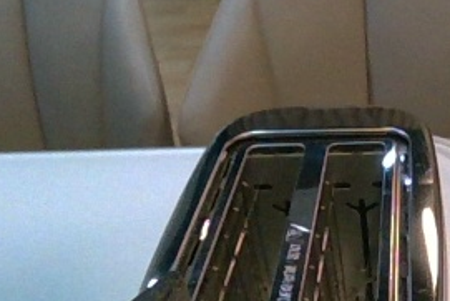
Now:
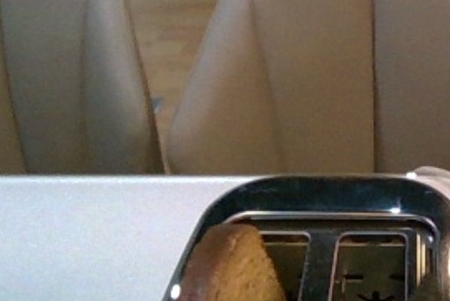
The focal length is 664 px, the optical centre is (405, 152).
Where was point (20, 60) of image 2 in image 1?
[43, 56]
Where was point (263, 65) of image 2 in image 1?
[265, 51]
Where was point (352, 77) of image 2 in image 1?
[347, 62]
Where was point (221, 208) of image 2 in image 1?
[229, 127]
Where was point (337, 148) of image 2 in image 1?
hidden
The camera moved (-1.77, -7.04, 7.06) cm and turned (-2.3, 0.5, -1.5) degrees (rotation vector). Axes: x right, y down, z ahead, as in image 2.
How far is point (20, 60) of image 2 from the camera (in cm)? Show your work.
Match in image 1: (43, 56)
Lens distortion: small
With the camera's turn undone = (43, 56) rotated by (2.3, -0.5, 1.5) degrees = (36, 18)
Shift in y = 18 − 60 = -42 px
Pixels from centre = 18 − 152 = -134 px
Depth = (focal length × move down − pixels from centre × move ahead) ÷ shift = (664 × (-7.04) − (-134) × 7.06) ÷ (-42) = (-4674.56 − (-946.04)) ÷ (-42) = -3728.52 ÷ (-42) = 88.8 cm
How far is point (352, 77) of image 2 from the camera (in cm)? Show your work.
Match in image 1: (347, 62)
Lens distortion: small
With the camera's turn undone = (347, 62) rotated by (2.3, -0.5, 1.5) degrees = (344, 33)
Shift in y = 33 − 77 = -44 px
Pixels from centre = 33 − 152 = -119 px
Depth = (focal length × move down − pixels from centre × move ahead) ÷ shift = (664 × (-7.04) − (-119) × 7.06) ÷ (-44) = (-4674.56 − (-840.14)) ÷ (-44) = -3834.42 ÷ (-44) = 87.1 cm
